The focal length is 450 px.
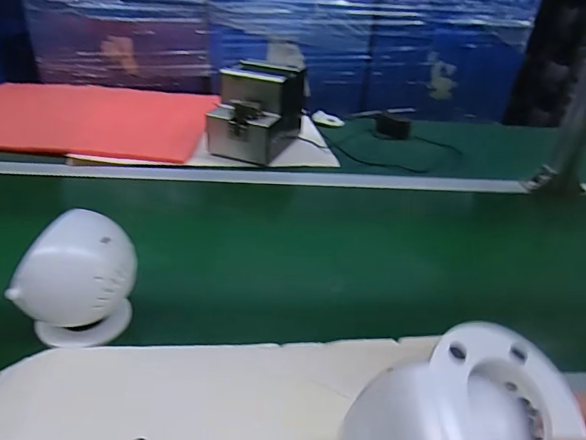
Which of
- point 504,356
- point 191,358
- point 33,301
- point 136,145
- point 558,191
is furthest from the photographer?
point 136,145

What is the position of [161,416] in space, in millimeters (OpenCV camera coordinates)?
(-111, 166, 378)

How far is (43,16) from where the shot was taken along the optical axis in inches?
39.94

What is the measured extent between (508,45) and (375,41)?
34.1cm

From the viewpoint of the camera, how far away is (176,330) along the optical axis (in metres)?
1.247

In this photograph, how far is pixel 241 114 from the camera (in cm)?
79.6

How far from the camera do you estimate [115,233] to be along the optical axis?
1.374 ft

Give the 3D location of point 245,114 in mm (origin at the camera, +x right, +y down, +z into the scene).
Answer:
(-85, -189, 799)

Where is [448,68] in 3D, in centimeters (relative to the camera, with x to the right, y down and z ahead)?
(41.1, -40.1, 118.7)

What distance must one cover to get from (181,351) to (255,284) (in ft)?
2.732

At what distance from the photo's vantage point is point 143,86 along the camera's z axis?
113.3cm

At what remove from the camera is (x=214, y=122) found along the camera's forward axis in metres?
0.812

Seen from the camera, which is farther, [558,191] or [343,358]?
[558,191]

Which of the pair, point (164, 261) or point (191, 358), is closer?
point (191, 358)

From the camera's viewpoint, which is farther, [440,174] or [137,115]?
[137,115]

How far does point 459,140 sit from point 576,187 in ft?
0.870

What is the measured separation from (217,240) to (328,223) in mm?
313

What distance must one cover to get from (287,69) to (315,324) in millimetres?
721

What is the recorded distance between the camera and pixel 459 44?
116.0 cm

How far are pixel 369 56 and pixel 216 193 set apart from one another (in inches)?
21.27

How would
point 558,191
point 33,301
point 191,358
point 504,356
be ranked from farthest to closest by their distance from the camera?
point 558,191
point 191,358
point 33,301
point 504,356

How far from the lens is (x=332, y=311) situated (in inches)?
49.67

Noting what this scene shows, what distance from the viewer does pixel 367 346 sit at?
0.442m
